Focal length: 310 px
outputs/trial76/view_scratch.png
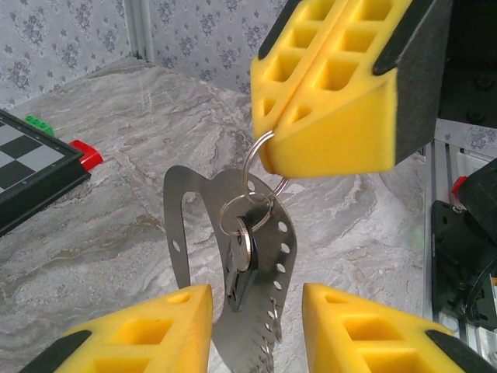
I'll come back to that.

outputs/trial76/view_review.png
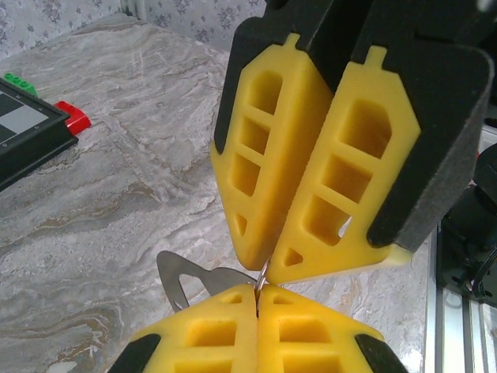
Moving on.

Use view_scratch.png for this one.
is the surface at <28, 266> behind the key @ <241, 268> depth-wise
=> Yes.
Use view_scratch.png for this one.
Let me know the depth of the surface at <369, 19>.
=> I'd estimate 92 millimetres.
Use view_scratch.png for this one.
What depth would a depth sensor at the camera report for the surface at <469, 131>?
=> It's roughly 611 millimetres from the lens.
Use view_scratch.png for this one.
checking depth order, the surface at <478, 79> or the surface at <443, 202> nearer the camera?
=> The closer one is the surface at <478, 79>.
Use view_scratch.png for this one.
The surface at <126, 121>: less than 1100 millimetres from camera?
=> Yes.
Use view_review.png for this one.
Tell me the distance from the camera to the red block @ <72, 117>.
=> The camera is 422 millimetres from the red block @ <72, 117>.
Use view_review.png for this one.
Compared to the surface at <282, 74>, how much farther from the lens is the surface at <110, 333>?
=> About 198 millimetres.
